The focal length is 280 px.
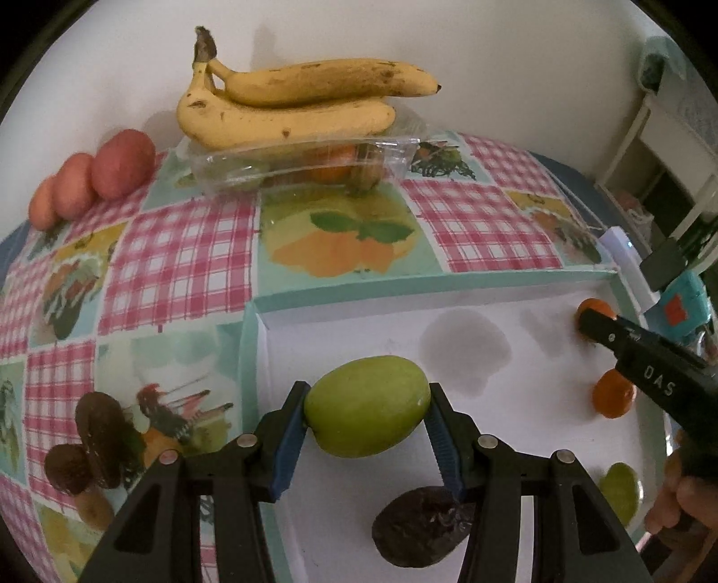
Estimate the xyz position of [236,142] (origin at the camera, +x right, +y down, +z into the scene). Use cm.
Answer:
(-7.9, -10.7, 13.4)

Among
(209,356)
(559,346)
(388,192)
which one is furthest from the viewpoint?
(388,192)

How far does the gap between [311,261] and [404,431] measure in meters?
0.110

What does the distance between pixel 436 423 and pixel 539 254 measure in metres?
0.181

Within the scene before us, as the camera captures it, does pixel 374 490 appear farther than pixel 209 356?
No

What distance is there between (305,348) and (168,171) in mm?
252

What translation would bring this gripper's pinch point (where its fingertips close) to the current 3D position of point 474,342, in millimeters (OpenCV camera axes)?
(64, -19, 18)

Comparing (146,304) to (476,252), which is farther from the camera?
(476,252)

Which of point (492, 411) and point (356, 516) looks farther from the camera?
point (492, 411)

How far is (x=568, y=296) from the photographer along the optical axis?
17.7cm

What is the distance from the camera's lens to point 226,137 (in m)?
0.130

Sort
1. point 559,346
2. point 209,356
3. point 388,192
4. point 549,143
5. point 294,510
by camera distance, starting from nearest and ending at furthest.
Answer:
point 294,510 < point 209,356 < point 559,346 < point 388,192 < point 549,143

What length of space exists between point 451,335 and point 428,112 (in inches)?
11.84

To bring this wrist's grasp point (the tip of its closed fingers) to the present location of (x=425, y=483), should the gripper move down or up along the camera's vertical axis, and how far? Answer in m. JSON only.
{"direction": "down", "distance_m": 0.046}

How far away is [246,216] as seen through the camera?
0.177 meters

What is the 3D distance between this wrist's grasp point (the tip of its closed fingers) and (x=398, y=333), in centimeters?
3.4

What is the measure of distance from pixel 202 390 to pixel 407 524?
0.115 m

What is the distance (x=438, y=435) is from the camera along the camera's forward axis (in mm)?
89

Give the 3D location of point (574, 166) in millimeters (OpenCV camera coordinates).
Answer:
(408, -289, 357)

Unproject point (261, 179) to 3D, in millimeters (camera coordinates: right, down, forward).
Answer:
(-74, -99, 174)

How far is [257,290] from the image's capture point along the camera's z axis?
147 mm

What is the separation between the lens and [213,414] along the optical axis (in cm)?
11.9

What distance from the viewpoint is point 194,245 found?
0.522 ft

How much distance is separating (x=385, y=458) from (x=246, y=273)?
126 mm

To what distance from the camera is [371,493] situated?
108mm

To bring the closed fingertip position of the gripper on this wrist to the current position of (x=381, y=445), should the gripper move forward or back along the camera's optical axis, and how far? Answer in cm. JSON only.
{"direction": "back", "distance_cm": 3.8}

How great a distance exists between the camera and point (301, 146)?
0.484ft
